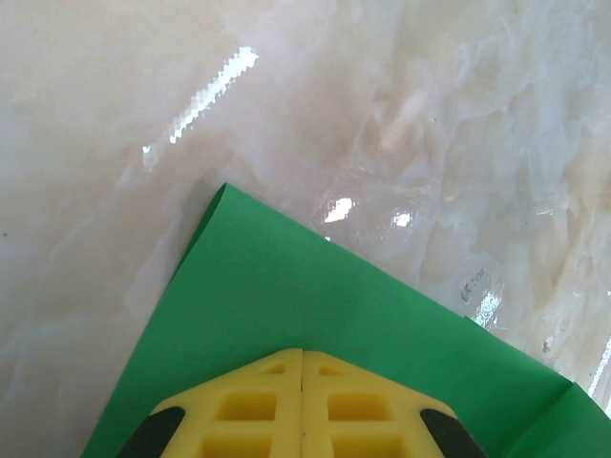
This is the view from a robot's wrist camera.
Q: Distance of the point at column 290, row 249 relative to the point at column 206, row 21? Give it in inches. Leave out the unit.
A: 2.0
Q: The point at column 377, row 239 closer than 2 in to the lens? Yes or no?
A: No.
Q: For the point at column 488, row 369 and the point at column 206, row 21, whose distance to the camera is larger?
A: point at column 488, row 369
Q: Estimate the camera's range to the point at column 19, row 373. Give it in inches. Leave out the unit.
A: 2.5
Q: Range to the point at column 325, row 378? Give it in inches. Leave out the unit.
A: 3.0
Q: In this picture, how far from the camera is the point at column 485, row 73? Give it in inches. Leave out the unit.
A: 4.8
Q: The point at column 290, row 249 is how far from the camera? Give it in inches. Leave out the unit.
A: 3.5
